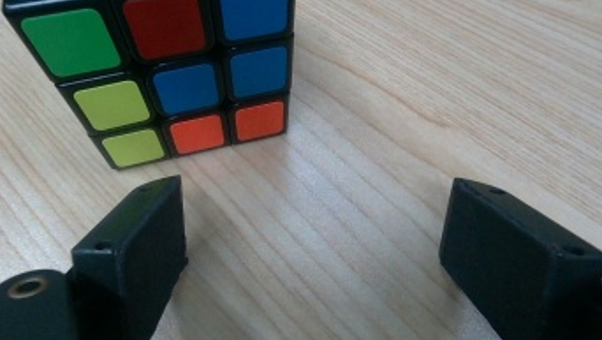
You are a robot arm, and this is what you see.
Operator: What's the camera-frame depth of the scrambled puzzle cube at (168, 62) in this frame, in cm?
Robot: 8.6 centimeters
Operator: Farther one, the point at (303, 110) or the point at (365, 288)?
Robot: The point at (303, 110)
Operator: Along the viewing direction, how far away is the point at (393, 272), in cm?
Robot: 10.2 centimeters
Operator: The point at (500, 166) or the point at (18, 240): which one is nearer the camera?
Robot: The point at (18, 240)
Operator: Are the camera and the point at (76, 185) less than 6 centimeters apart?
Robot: No
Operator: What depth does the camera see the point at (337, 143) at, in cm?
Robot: 12.3 centimeters
